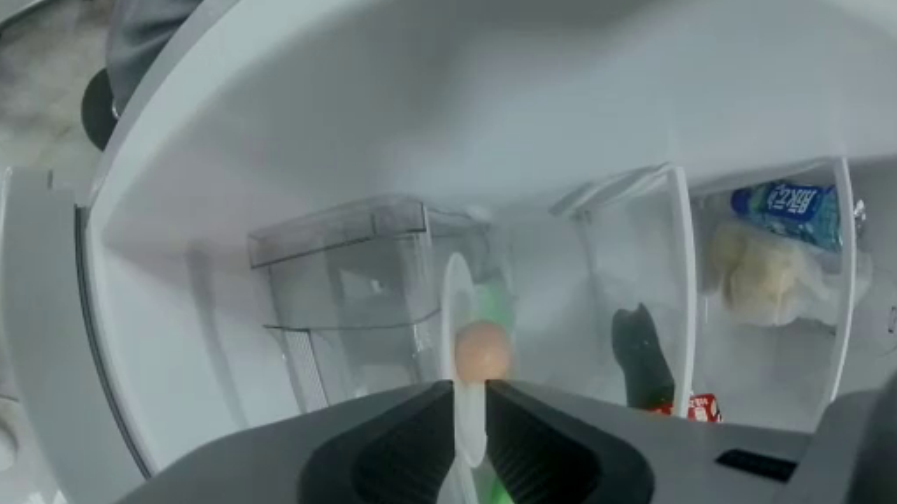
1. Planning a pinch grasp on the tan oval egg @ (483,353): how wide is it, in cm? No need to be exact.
4 cm
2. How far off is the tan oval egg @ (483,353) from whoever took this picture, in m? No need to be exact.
0.17 m
